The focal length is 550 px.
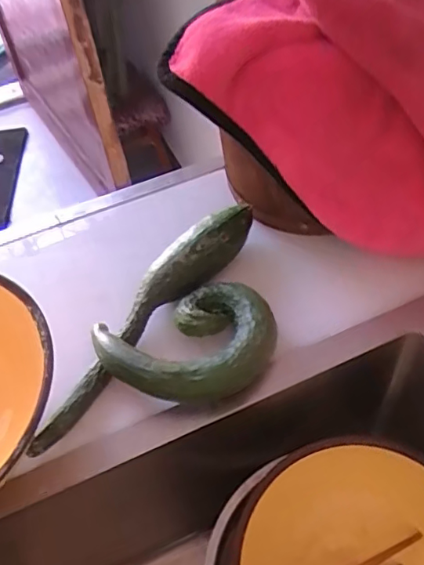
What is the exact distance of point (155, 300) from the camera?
1.342 feet

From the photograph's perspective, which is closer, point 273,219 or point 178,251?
point 178,251

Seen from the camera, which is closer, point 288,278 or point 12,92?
point 288,278

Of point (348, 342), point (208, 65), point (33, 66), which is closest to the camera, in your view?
point (208, 65)

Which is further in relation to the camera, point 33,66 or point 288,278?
point 33,66

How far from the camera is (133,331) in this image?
39.7cm

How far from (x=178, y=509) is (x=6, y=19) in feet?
6.041

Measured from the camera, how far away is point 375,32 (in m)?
0.321

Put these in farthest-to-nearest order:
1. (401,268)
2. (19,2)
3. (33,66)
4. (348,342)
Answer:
(33,66), (19,2), (401,268), (348,342)

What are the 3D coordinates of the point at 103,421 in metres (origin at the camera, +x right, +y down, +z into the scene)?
(-0.074, 0.095, 0.372)

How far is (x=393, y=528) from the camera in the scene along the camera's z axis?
0.418 m

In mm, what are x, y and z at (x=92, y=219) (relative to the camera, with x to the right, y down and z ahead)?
(-110, -59, 513)

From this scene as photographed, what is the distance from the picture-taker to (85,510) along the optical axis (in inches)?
14.65

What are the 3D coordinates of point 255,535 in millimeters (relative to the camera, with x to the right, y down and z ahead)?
(32, 186, 396)

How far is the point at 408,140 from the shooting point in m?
0.339

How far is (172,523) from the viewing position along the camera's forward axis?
0.466 meters

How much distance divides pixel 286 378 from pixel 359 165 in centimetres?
15.1

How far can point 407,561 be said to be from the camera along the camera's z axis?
41.8cm

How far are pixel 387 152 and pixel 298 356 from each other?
0.149 meters

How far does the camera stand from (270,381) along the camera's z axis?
1.230ft

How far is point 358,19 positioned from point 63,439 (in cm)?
31.6

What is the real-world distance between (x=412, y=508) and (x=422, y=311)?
6.13 inches

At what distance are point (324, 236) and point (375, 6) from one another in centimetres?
18.2
